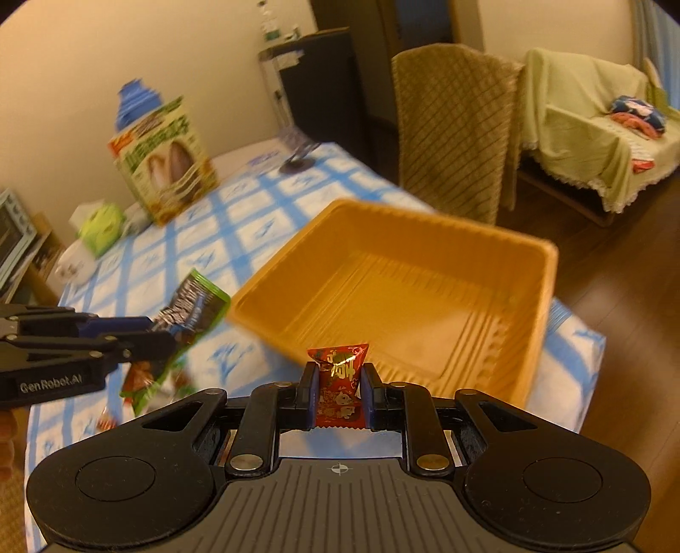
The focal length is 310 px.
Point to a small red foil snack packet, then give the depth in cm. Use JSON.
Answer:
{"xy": [340, 389], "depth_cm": 12.6}

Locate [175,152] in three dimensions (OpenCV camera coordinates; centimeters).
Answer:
(-35.9, -31.2, 58.6)

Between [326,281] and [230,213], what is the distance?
0.32 metres

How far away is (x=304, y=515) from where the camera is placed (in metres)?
0.04

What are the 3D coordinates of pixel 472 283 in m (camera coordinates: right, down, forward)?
(0.149, -0.012, 0.335)

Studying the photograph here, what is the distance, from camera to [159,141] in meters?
0.55

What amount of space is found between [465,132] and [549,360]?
2.314ft

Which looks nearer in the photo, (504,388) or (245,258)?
(504,388)

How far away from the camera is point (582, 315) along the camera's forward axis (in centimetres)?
105.7

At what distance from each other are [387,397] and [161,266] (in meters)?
0.55

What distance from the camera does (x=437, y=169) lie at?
35.53 inches

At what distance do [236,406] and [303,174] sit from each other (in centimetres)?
61.6

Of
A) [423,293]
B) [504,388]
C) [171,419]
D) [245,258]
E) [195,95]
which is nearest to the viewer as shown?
[171,419]

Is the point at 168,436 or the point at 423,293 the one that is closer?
the point at 168,436

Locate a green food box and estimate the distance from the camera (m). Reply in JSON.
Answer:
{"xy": [166, 162], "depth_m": 0.580}

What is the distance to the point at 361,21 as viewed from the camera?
2.06 metres

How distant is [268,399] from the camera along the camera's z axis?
0.08 metres

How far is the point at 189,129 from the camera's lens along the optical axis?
586 mm

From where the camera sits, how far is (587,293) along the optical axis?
1.11 metres
